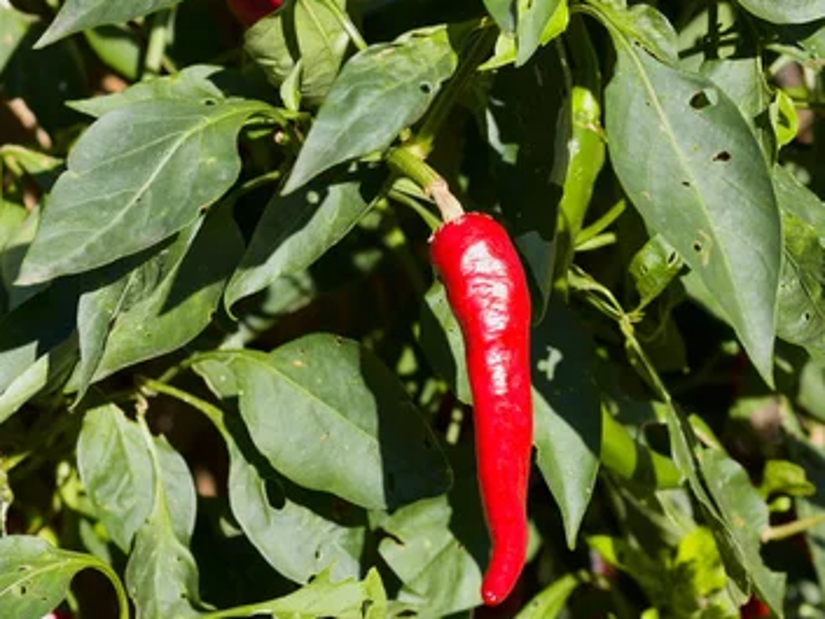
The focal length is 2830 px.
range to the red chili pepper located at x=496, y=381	69.7 centimeters.
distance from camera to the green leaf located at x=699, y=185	68.2 centimeters.
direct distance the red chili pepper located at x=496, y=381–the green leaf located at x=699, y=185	7.0 centimeters.
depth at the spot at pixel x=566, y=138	73.2 centimeters.
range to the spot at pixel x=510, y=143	77.0 centimeters.
